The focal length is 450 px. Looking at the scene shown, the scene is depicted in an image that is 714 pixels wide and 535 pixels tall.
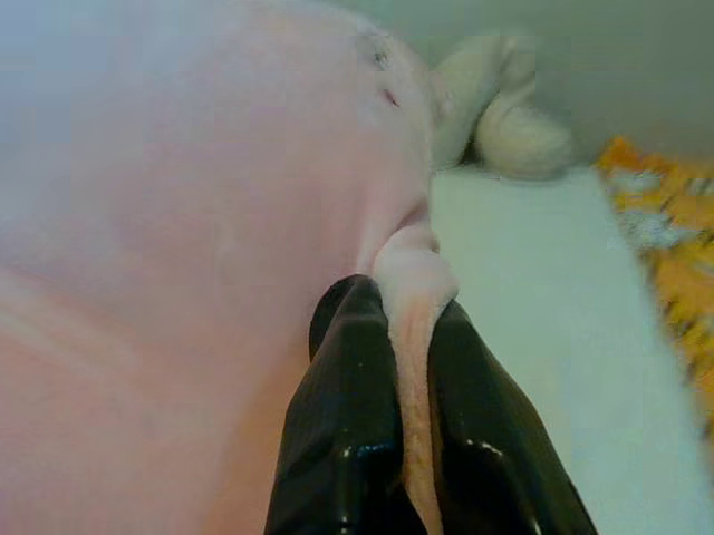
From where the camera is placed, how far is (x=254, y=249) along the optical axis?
10.6cm

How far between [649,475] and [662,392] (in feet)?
0.314

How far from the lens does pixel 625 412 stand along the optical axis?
0.348 m

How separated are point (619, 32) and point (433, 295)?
107.0 centimetres

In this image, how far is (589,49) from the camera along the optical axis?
92.7 cm

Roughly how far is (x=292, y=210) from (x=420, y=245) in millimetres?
32

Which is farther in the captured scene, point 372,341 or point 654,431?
point 654,431

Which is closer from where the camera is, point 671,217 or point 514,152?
point 671,217

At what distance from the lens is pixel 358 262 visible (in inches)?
4.20

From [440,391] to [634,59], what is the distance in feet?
3.599

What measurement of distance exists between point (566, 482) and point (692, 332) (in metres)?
0.487

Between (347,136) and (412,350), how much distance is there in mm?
70

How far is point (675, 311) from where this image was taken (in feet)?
1.556

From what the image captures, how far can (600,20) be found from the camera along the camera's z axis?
0.892 metres

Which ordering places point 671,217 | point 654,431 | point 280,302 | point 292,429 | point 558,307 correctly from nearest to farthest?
1. point 292,429
2. point 280,302
3. point 654,431
4. point 558,307
5. point 671,217

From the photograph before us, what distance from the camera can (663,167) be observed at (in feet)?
3.121

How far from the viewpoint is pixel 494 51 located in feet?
3.055

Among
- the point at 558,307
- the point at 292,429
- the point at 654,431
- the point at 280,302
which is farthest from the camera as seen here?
the point at 558,307

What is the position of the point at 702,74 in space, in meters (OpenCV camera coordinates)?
(0.675, -0.370, 0.875)

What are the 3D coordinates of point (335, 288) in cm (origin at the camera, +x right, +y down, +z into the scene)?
(-0.5, 0.6, 10.1)

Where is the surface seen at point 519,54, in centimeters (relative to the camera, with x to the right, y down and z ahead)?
(33.4, -43.1, 91.9)

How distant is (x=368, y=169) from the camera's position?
117 mm
